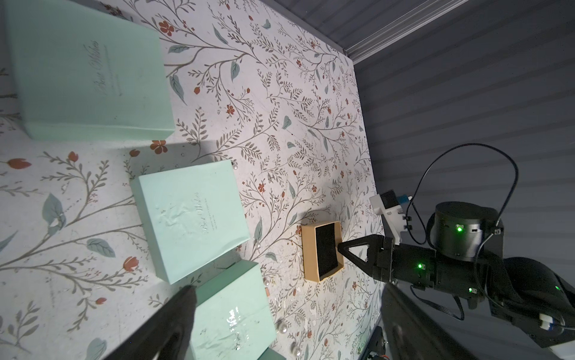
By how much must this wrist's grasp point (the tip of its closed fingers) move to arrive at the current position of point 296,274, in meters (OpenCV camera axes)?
(0.015, 0.098, 0.246)

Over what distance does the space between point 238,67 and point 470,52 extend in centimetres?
58.5

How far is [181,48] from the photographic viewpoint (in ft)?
0.807

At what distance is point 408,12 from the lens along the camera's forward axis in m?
0.549

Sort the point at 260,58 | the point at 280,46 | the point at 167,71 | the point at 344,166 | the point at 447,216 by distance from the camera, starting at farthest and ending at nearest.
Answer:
the point at 344,166
the point at 280,46
the point at 260,58
the point at 447,216
the point at 167,71

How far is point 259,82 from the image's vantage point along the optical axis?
0.335m

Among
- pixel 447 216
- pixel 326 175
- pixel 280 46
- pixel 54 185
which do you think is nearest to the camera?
pixel 54 185

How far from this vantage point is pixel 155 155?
211 mm

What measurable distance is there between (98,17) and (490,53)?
733mm

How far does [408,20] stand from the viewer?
561 mm

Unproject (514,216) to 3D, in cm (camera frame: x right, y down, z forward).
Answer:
(55.9, 8.3, 49.2)

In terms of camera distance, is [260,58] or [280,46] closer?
[260,58]

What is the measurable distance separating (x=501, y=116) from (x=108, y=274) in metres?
0.770

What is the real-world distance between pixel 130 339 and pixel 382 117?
735mm

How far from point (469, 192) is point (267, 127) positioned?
575 mm

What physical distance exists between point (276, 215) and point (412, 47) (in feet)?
2.019

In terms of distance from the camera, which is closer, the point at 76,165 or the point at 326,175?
the point at 76,165

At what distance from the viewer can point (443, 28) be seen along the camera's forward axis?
532 millimetres

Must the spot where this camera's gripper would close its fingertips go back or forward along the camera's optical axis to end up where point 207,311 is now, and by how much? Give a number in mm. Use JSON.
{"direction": "forward", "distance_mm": 101}

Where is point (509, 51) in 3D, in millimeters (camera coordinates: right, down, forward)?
(511, -277, 462)

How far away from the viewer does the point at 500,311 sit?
0.243 meters

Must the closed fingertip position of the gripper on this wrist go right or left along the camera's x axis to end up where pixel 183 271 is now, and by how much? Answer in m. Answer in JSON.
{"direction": "left", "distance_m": 0.094}

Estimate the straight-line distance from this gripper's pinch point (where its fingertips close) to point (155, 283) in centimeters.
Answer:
17.0

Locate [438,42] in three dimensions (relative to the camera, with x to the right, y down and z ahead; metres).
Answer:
(0.409, -0.348, 0.543)

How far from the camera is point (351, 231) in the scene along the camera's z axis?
0.504 m

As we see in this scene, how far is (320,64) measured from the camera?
494 mm
